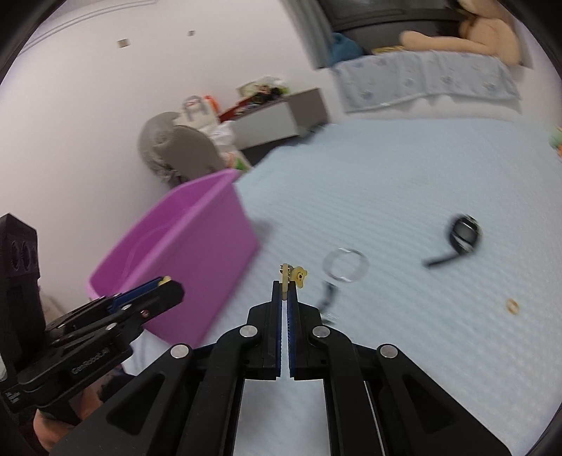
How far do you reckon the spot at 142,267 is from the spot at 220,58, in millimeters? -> It's about 1705 mm.
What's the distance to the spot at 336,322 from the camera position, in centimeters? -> Approximately 29.3 cm.
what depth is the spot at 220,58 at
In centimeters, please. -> Roughly 115.7 cm from the viewpoint.
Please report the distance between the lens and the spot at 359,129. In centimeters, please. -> About 94.2 cm from the camera.
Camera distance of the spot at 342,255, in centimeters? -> Around 38.9 cm.
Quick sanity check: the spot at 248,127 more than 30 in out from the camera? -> Yep.
